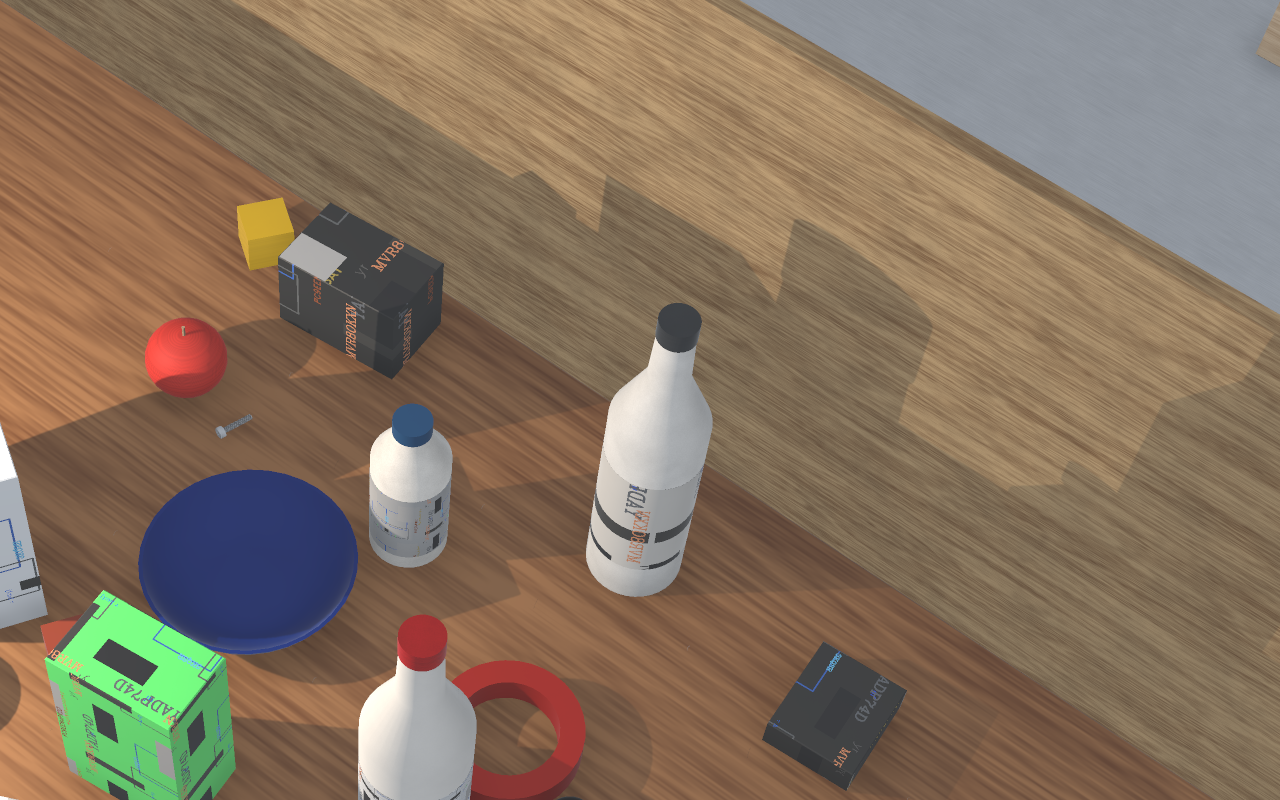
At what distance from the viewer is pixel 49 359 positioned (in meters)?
1.773

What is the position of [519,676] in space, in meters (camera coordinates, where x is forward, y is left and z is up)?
(1.620, 0.090, -0.206)

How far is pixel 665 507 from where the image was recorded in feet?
5.251

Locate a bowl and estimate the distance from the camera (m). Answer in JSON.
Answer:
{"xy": [248, 561], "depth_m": 1.676}

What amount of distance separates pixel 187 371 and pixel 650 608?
1.348ft

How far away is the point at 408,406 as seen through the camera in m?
1.594

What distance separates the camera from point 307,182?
2.360 m

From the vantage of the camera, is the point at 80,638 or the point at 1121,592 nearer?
the point at 80,638

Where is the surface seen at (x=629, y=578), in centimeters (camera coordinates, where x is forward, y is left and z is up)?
(167.8, 0.8, -13.8)

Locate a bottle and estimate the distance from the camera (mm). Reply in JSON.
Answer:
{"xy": [417, 725], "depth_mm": 1363}

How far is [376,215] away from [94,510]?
69.9 cm

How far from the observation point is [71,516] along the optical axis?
168.8 cm

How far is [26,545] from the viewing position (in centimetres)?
155.3

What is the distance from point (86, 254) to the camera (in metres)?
1.841

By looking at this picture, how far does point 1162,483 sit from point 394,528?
0.650m

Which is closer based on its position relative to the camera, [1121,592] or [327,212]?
[327,212]

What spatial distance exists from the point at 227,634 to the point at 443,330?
340mm

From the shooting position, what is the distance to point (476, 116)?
2092 millimetres

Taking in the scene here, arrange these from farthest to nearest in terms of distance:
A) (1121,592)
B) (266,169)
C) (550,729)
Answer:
1. (266,169)
2. (1121,592)
3. (550,729)
